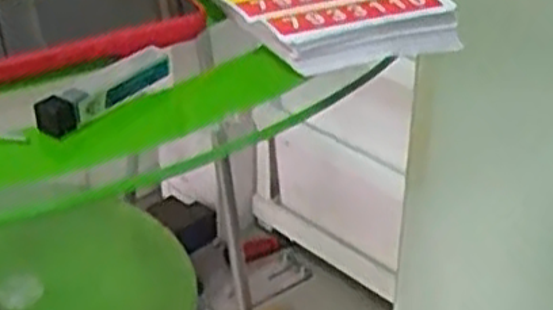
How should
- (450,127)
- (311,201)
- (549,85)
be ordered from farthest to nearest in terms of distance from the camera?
(311,201), (450,127), (549,85)

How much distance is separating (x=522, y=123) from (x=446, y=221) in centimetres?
13.9

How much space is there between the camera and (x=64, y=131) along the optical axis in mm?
379

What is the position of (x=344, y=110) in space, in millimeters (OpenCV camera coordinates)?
(81, -53, 1068)

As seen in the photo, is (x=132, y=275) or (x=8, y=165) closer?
(x=8, y=165)

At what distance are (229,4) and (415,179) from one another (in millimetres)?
444

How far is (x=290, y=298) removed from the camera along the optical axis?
1256mm

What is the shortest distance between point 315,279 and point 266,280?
0.08m

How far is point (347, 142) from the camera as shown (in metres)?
1.12

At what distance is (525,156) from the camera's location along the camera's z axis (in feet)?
2.45

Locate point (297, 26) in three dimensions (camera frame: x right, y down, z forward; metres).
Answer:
(0.010, -0.060, 0.421)

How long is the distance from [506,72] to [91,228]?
353 millimetres

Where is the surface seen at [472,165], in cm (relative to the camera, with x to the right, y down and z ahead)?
(17.1, 1.0, 77.8)

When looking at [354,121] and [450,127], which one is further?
[354,121]

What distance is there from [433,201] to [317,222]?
487mm

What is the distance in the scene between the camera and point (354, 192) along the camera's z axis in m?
1.19

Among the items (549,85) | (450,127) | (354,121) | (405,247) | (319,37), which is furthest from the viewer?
(354,121)

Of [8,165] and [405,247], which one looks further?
[405,247]

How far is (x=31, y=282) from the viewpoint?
736mm

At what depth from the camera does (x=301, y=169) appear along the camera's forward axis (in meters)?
1.26

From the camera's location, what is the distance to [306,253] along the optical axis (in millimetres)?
1340

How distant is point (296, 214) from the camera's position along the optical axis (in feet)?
4.38

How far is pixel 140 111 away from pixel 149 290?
41.9 cm
